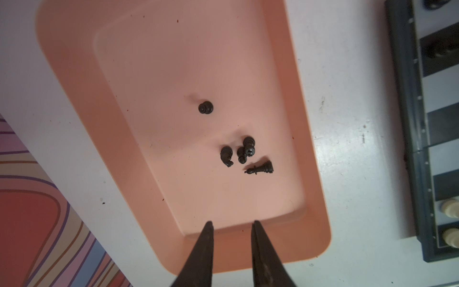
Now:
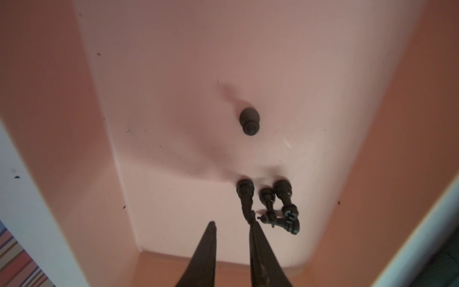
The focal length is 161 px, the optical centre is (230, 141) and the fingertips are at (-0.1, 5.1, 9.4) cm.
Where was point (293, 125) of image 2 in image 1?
[234, 100]
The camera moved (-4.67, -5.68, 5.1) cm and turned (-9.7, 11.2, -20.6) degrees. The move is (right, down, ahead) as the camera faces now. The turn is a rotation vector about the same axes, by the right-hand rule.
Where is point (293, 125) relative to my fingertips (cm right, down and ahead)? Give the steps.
Same point in image 1: (234, 100)
Lens distortion: small
Corrected for the turn = (234, 100) rotated by (9.7, -11.2, 20.6) degrees = (223, 68)
Shift in x = 223 - 293 = -70 px
Pixels from centre = 223 - 230 = -7 px
Depth = (focal length · move right - pixels from centre · move ahead) / shift = (161 · (-4.67) - (-7) · 5.1) / (-70) = (-751.87 - (-35.7)) / (-70) = -716.17 / (-70) = 10.2 cm
Right of the camera = (x - centre x) · depth / focal length = (293 - 230) · 10.2 / 161 = 4.0 cm
Down from the camera = (y - centre y) · depth / focal length = (125 - 141) · 10.2 / 161 = -1.0 cm
Offset = (right, down, depth) - fingertips = (4.0, -1.0, 10.2) - (-0.1, 5.1, 9.4) = (4.1, -6.1, 0.8) cm
Between the fingers? no
